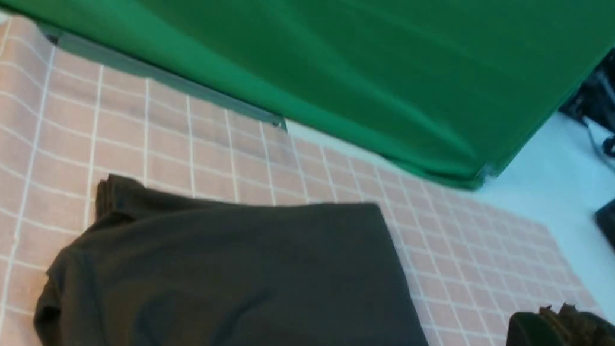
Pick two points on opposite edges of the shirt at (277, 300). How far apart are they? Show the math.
Physical size ~ 34.5 cm
Edges: (38, 300), (411, 300)
Apparent size = 411 - 38 = 373 px
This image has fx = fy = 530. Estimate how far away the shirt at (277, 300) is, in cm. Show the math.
Depth = focal length * physical size / apparent size = 530 * 34.5 / 373 = 49.0 cm
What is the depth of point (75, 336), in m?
0.36
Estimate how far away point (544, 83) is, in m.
0.78
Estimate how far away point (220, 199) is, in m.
0.54
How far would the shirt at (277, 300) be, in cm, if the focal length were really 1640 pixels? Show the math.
Depth = focal length * physical size / apparent size = 1640 * 34.5 / 373 = 151.7 cm
